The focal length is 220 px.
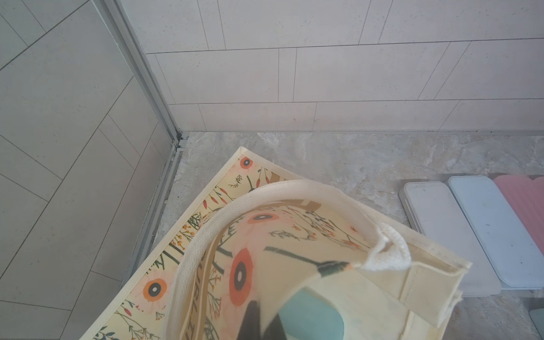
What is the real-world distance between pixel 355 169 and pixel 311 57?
249mm

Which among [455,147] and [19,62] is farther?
[455,147]

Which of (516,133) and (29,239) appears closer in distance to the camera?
(29,239)

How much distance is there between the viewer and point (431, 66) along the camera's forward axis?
47.3cm

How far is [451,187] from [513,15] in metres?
0.288

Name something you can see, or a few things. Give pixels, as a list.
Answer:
- tan band (195, 303)

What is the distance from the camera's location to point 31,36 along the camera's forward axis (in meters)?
0.281

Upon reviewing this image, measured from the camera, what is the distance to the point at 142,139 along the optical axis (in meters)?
0.486

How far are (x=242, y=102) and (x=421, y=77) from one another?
39.9cm

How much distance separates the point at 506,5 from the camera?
1.308 feet

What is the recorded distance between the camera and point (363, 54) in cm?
45.6

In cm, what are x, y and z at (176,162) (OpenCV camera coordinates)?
(-24.7, -1.6, 54.4)

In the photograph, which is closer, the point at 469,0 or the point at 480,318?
the point at 480,318

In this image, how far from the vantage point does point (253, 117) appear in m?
0.575

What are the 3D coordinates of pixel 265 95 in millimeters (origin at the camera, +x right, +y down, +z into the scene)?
(-17, -165, 526)

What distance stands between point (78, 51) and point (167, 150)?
0.270 m

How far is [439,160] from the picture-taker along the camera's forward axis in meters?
0.522

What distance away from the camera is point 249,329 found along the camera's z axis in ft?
0.237
